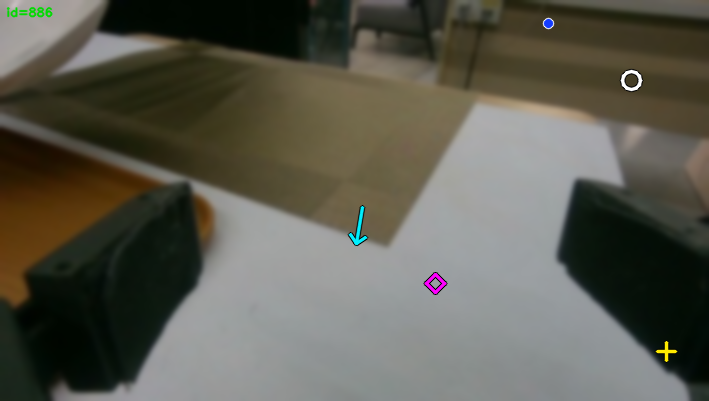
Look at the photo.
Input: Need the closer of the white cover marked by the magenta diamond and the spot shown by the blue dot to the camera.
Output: white cover marked by the magenta diamond
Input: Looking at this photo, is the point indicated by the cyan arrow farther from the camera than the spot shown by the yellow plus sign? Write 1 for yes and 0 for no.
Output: 1
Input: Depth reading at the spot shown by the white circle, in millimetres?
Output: 1281
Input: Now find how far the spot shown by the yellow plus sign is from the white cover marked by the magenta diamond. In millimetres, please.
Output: 124
